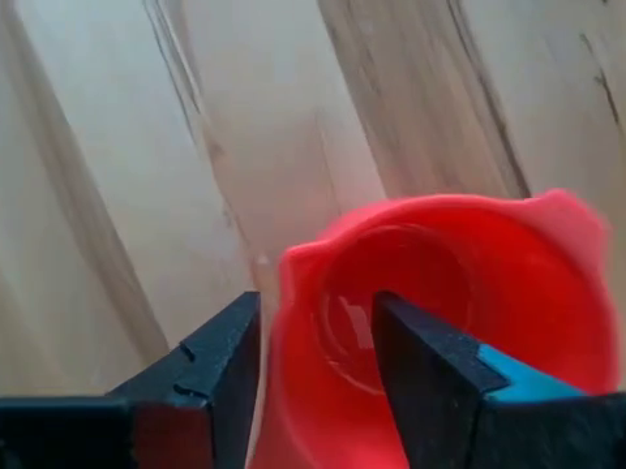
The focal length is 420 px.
Ignoring left-right and up-down, how far ahead of the fingers along the tool axis is the red cup at <470, 300>? Answer: 2.4 centimetres
To get my fingers lined up with the red cup at <470, 300>, which way and how far do I move sideways? Answer: 4.9 centimetres right
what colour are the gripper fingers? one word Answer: Black
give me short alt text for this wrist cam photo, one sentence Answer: A robot gripper reaching over the rim of a red cup-like container on a wood-grain surface.
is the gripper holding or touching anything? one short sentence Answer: Its fingers straddle the wall of an open container, but I can't tell if they've closed on it.
